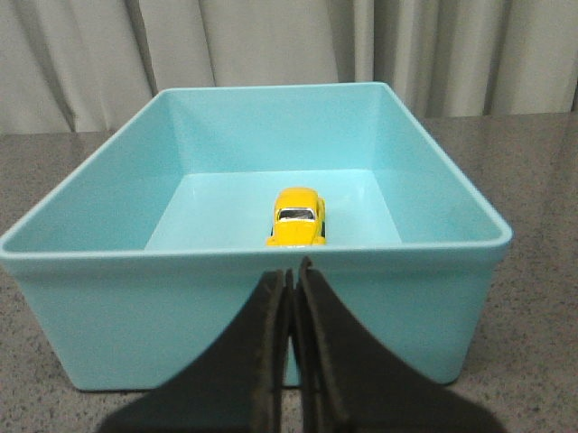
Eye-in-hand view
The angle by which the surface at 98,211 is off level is 88 deg.
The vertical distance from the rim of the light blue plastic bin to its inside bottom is 10.0 centimeters.
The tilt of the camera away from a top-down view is 60 deg.
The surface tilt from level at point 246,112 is 90 deg.
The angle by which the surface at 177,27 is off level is 87 deg.
